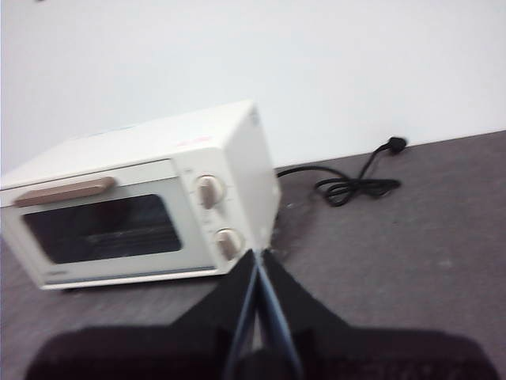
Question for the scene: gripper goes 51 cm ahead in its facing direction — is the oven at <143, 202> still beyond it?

no

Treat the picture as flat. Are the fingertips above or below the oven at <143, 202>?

below

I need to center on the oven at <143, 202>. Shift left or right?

left

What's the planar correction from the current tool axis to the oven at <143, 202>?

left by 14.4 cm / down by 10.5 cm

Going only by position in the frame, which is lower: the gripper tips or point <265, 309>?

point <265, 309>

